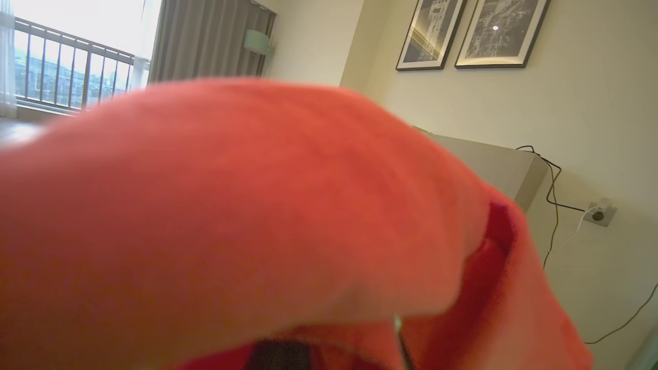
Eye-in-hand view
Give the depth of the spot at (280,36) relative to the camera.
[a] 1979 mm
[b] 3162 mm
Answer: b
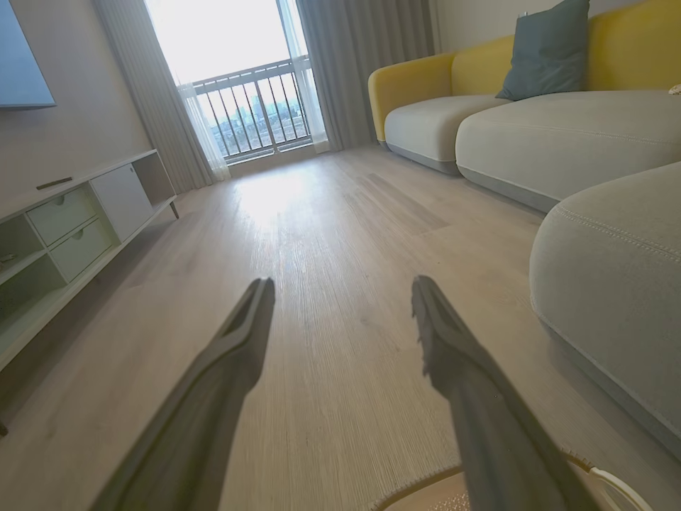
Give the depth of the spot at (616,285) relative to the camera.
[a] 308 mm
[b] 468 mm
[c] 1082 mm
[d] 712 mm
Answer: b
